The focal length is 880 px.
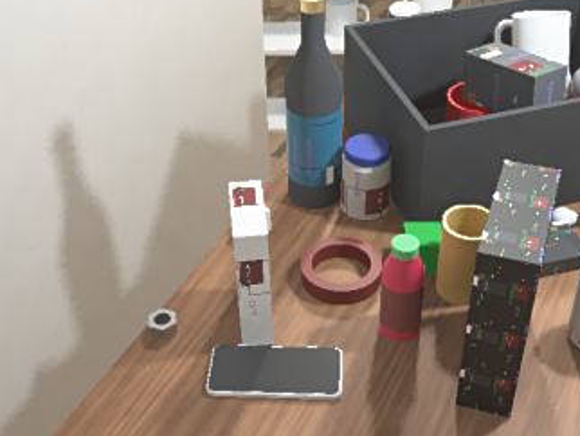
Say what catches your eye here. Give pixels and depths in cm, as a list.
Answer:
- bottle (314,114): 113.9 cm
- box (251,262): 95.3 cm

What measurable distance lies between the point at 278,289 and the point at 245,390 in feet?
0.570

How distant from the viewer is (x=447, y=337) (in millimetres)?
1036

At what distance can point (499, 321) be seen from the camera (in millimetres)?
862

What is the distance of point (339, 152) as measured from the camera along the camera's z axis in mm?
1201

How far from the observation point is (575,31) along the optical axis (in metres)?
1.416

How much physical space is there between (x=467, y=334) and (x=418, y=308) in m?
0.128

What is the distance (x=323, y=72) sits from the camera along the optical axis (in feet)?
3.658

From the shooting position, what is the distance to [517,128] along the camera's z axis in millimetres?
1116

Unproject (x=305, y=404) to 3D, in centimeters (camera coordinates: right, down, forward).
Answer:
(1.7, 20.5, 96.5)

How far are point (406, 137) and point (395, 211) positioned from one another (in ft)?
0.413

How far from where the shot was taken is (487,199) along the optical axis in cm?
117.5

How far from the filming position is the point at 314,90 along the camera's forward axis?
111.9 centimetres

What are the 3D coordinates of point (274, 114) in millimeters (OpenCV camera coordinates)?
(-46, -319, 2721)
